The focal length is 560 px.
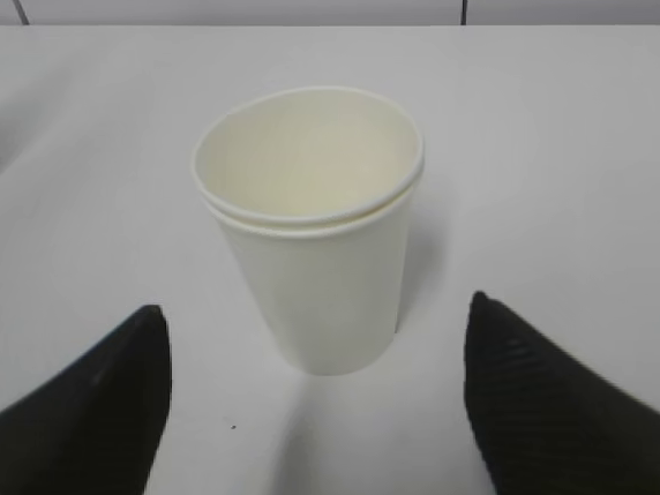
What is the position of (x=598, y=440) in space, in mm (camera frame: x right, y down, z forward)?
(34, 25, 75)

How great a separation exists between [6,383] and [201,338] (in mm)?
79

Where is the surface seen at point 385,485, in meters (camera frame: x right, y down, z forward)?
(0.018, 0.076, 0.186)

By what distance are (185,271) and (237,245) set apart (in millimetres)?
101

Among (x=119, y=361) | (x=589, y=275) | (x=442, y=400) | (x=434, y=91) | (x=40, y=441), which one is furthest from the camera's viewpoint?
(x=434, y=91)

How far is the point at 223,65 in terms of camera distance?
1.369ft

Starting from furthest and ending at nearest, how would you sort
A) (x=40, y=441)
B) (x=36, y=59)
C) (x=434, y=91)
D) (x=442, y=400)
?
(x=36, y=59) > (x=434, y=91) > (x=442, y=400) > (x=40, y=441)

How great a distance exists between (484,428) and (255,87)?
1.067 ft

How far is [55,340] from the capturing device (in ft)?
0.800

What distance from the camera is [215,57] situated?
1.406 feet

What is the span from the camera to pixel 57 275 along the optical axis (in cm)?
27.4

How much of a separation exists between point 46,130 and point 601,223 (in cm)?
33.9

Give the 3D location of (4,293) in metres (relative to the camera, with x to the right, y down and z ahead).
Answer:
(-0.154, 0.022, 0.268)

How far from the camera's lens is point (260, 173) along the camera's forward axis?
20.4 cm

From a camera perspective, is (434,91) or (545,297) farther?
(434,91)

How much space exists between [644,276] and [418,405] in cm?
11.1

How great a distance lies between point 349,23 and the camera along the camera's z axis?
1.499ft

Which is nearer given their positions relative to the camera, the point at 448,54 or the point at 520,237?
the point at 520,237

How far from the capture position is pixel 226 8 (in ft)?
1.550

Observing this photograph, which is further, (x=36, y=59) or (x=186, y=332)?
(x=36, y=59)

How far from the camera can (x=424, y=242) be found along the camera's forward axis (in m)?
0.263

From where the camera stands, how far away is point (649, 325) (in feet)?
0.717

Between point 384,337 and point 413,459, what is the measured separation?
1.72 inches
